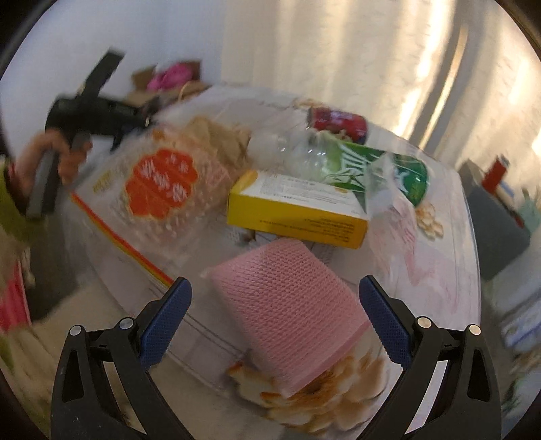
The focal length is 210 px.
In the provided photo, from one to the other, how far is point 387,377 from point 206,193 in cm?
23.5

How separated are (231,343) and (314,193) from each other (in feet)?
0.467

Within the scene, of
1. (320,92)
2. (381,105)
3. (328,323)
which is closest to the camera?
(328,323)

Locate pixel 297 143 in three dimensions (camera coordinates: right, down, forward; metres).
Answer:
(0.024, -0.089, 0.222)

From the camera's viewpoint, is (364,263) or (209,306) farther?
(364,263)

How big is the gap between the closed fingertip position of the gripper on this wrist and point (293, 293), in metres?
0.017

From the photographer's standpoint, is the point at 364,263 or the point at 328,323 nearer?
the point at 328,323

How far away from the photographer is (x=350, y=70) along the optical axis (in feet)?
2.518

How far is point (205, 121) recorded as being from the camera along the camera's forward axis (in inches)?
9.30

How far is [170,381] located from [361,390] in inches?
5.93

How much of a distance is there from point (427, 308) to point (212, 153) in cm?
29.3

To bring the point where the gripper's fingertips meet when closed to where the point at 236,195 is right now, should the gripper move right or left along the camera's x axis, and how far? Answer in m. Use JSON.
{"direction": "left", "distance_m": 0.033}

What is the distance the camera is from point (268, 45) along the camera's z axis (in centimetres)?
89.3

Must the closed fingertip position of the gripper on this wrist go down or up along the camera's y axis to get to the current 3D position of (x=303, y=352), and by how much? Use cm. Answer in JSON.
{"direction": "down", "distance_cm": 4.5}

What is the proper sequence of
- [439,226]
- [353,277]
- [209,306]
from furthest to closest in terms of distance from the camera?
[439,226] → [353,277] → [209,306]

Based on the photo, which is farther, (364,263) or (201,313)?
(364,263)

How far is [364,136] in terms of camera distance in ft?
0.947

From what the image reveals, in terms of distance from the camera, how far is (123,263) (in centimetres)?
15.9

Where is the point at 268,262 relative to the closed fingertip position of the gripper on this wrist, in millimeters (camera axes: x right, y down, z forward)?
(-7, -8, 20)

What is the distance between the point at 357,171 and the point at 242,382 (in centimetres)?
22.8

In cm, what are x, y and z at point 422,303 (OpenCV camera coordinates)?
(15.3, 8.5, 16.6)

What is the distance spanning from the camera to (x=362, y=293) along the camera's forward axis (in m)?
0.100

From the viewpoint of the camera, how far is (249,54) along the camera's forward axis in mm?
954

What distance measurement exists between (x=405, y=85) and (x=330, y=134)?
3.012ft

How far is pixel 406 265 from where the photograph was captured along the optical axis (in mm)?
195

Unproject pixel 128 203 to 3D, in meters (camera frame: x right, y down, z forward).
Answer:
(-0.130, -0.016, 0.148)

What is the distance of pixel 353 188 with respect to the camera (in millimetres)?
220
